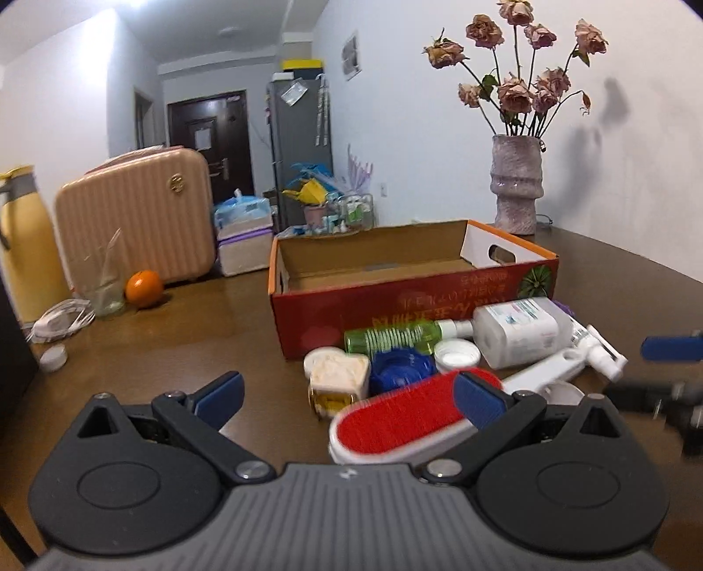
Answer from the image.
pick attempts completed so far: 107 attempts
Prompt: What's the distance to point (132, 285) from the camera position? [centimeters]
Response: The camera sees point (132, 285) at a depth of 42.3 centimetres.

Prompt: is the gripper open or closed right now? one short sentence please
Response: the gripper is open.

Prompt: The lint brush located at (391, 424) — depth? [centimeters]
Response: Along the camera's viewing axis, the lint brush located at (391, 424) is 18.5 centimetres out.

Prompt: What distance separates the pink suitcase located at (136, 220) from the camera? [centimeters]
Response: In this image, the depth of the pink suitcase located at (136, 220) is roughly 45.0 centimetres.

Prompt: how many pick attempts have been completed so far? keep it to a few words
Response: 107 attempts

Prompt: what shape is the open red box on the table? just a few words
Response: long and rectangular

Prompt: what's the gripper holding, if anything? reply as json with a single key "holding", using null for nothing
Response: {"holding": null}

